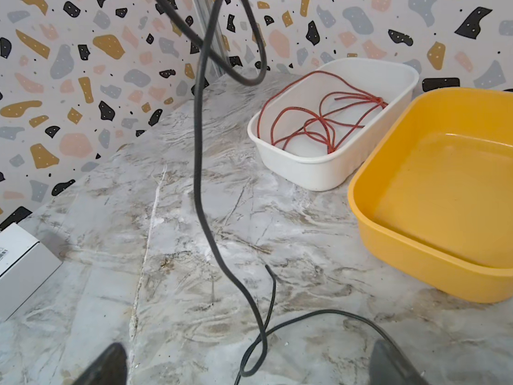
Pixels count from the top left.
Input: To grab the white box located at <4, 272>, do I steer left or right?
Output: Left
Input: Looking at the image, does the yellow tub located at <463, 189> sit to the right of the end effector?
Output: Yes
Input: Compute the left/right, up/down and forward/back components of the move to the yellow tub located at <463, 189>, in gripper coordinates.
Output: Right by 25.0 cm, down by 8.3 cm and forward by 25.0 cm
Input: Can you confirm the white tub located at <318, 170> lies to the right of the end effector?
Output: Yes
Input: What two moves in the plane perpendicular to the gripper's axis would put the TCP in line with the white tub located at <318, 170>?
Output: Right by 8.9 cm and down by 7.3 cm
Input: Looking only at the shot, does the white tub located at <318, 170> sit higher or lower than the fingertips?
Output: Higher
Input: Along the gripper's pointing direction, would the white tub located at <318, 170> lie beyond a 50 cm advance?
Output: No
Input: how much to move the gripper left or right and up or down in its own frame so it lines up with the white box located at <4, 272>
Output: Left by 30.6 cm and down by 19.0 cm
